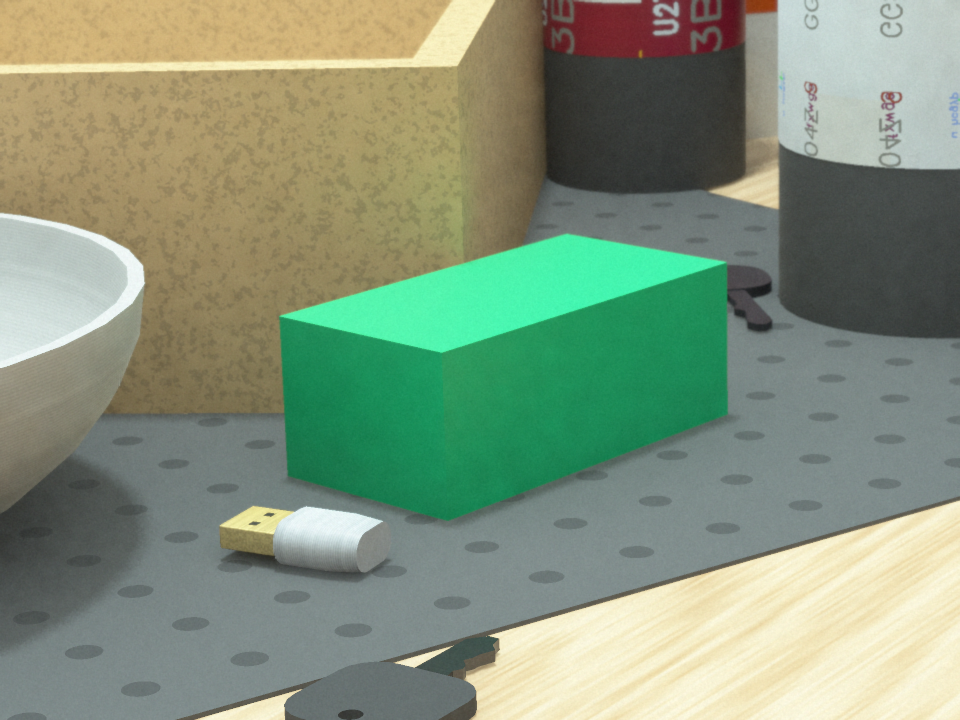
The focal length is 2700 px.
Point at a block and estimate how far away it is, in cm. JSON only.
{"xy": [503, 372], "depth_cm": 51.6}
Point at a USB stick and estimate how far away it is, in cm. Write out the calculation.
Position in the image: (310, 538)
Edge pixels: (220, 525), (389, 549)
Apparent size = √((389 − 220)² + (549 − 525)²) = 171 px
Physical size ≈ 3.2 cm
Distance from the camera = focal length × physical size ÷ apparent size = 2700 × 3.2 ÷ 171 = 50.5 cm
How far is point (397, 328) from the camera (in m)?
0.52
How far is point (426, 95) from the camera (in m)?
0.56
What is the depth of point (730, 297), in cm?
65.7
